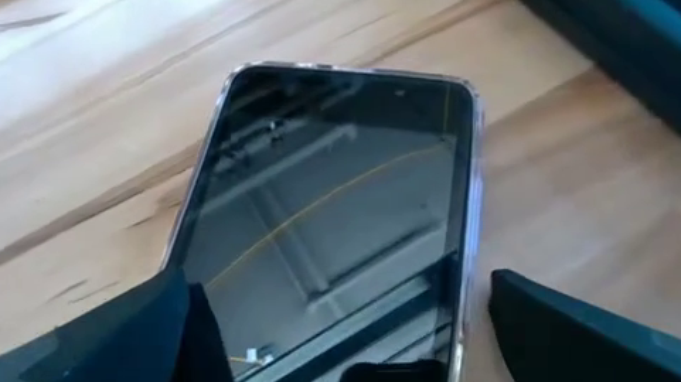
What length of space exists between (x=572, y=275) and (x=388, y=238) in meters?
0.045

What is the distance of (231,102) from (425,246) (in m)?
0.073

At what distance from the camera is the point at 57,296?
12.3 cm

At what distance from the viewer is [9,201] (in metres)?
0.139

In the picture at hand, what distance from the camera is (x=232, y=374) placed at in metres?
0.108

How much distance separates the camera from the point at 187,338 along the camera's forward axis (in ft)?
0.365

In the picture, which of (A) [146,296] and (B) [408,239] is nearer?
(A) [146,296]

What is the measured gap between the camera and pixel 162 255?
12.7cm

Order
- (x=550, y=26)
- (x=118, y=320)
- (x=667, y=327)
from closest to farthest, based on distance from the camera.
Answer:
1. (x=118, y=320)
2. (x=667, y=327)
3. (x=550, y=26)

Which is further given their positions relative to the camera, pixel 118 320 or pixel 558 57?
pixel 558 57

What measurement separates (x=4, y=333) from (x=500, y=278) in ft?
0.437

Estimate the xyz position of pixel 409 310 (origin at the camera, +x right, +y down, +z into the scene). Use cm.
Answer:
(1.7, 2.9, 11.3)

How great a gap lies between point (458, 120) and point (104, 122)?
0.115 meters

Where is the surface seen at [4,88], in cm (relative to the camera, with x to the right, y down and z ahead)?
(-12.6, -3.9, 16.1)

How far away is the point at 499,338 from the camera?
4.05 inches

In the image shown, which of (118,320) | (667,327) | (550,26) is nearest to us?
(118,320)

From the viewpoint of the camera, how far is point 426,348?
4.27 inches

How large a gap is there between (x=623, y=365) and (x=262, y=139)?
0.102m

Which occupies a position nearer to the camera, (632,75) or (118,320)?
(118,320)

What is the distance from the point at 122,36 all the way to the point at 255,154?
8.2 cm

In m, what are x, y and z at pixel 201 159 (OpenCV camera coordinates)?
(-0.042, -0.010, 0.135)

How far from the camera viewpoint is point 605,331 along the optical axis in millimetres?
76

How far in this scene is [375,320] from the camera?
0.369 feet
